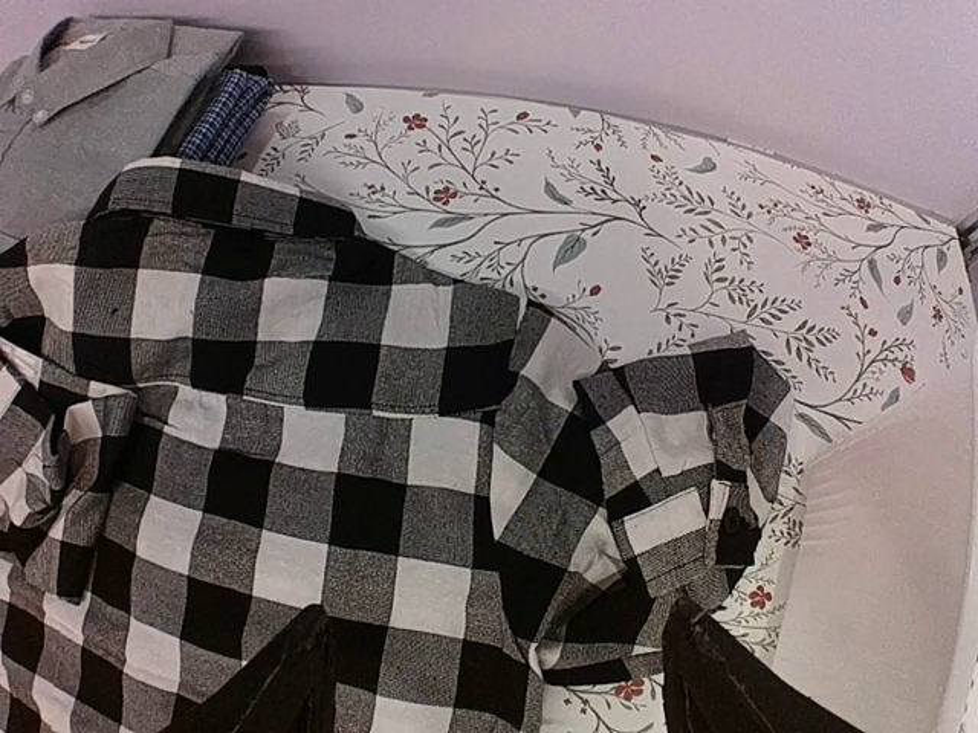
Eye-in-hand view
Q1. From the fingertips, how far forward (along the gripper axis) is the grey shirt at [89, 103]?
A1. 24.0 cm or so.

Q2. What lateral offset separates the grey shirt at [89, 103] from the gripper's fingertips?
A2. For the grey shirt at [89, 103]: 27.4 cm to the left.

